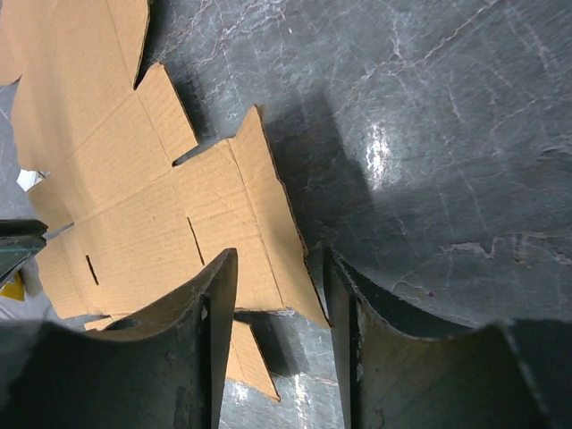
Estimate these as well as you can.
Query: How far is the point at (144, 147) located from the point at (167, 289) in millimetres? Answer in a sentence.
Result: The distance of the point at (144, 147) from the point at (167, 289) is about 99 millimetres.
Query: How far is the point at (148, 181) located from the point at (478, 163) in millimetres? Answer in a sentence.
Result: The distance of the point at (148, 181) from the point at (478, 163) is about 189 millimetres.
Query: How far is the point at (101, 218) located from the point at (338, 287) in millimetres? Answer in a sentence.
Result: The distance of the point at (101, 218) from the point at (338, 287) is about 240 millimetres.
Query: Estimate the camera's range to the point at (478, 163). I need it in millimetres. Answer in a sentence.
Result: The z-distance from the camera to the point at (478, 163) is 109 millimetres.
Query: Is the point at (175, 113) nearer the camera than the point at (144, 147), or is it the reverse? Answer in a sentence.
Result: Of the point at (175, 113) and the point at (144, 147), the one in front from the camera's view is the point at (175, 113).
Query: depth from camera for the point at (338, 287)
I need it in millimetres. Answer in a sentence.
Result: The distance between the camera and the point at (338, 287) comes out to 108 millimetres.
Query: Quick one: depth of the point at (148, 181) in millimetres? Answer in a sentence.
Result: The depth of the point at (148, 181) is 225 millimetres.
